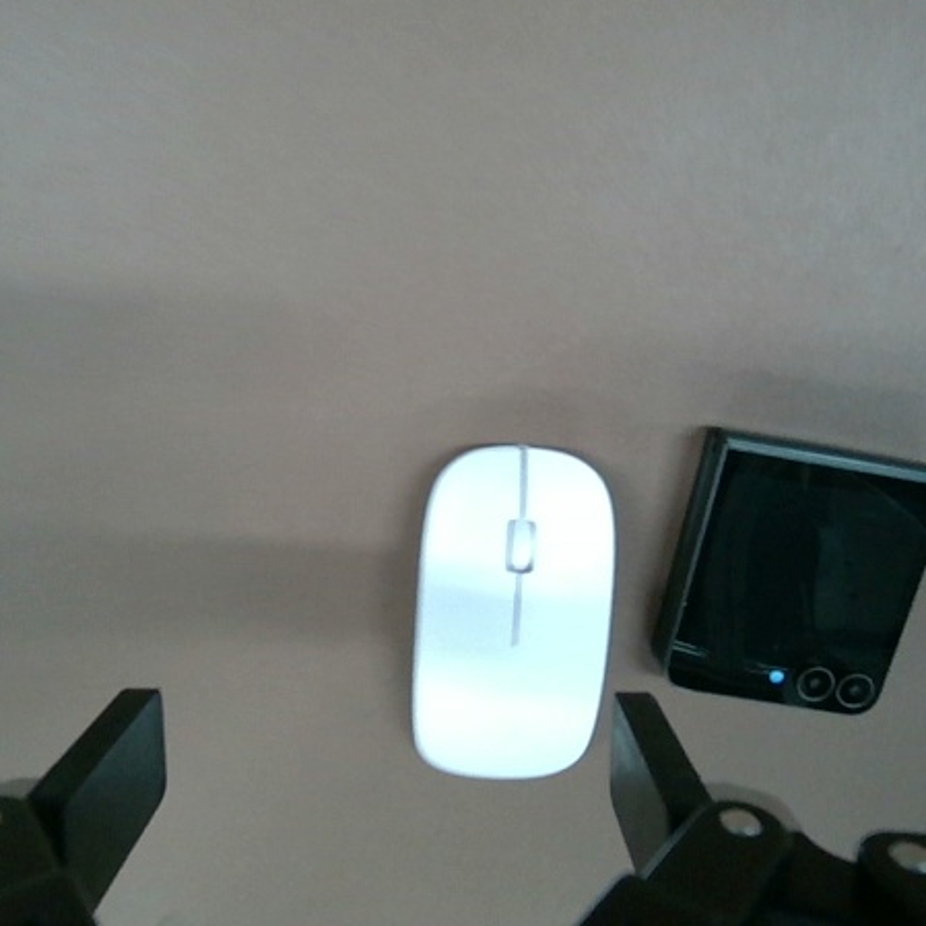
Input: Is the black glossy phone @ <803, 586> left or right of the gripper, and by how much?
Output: Right 12.3 cm
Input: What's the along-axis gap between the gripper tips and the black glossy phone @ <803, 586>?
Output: Approximately 8.2 cm
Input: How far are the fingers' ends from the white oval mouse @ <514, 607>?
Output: Approximately 7.9 cm
